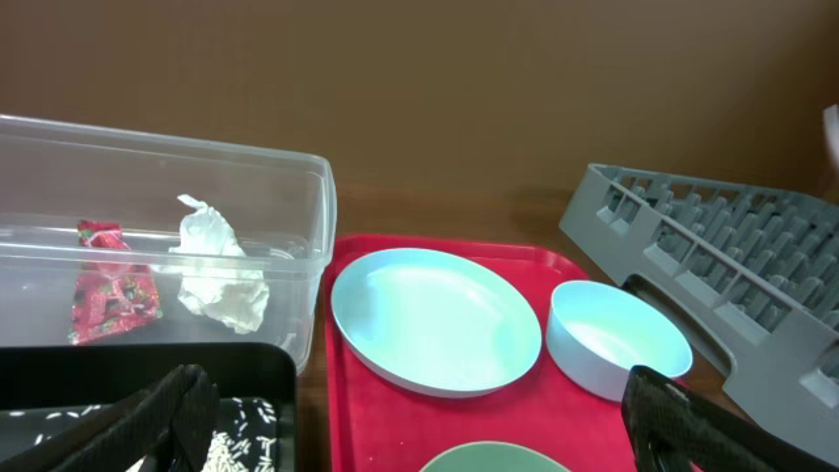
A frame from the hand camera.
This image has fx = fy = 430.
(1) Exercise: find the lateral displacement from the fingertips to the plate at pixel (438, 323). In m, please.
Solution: Right: 0.016 metres.
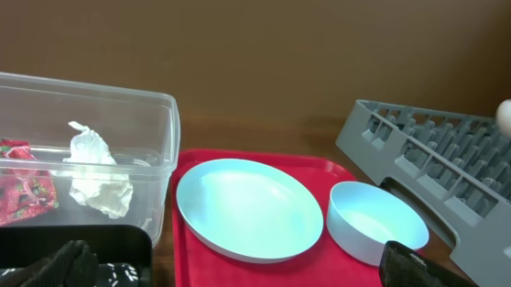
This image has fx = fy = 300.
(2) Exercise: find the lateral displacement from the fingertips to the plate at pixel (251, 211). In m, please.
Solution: Right: 0.016 metres.
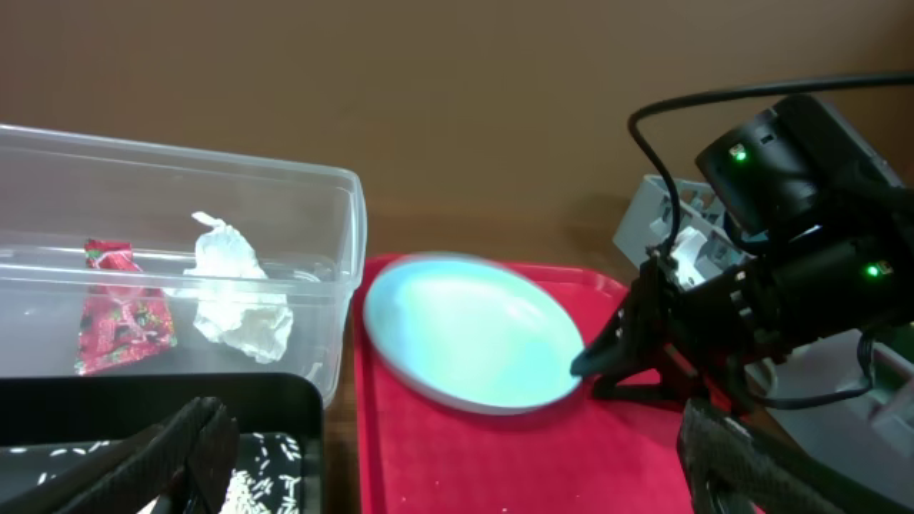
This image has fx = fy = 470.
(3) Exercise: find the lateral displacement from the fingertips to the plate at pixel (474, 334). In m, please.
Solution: Right: 0.015 metres.
